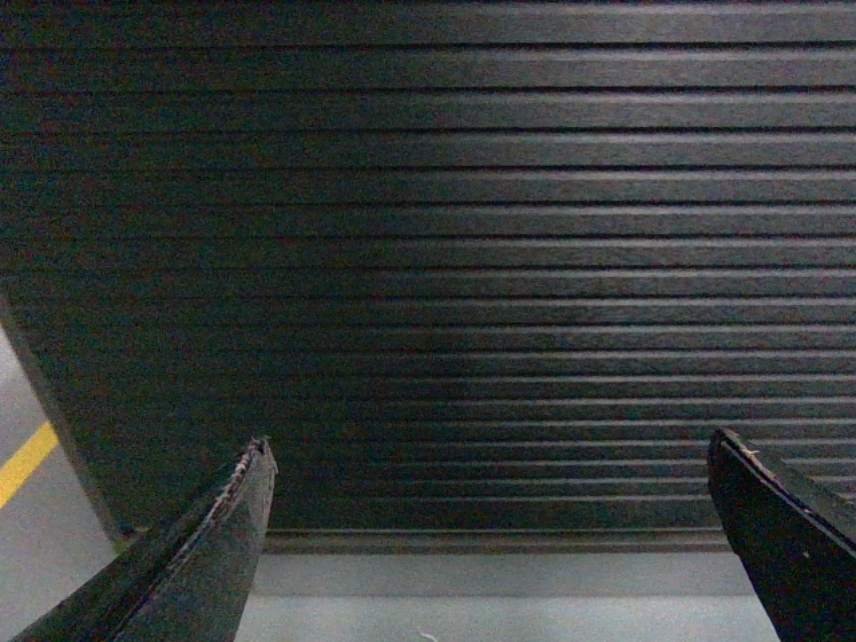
Is the checkout at (x=455, y=268) on the gripper's line, within 3.8 centimeters?
Answer: Nope.
how far forward along the tool axis is the checkout at (x=455, y=268) relative to the finger tips
In centimeters, please.
Answer: 27.5 centimeters.
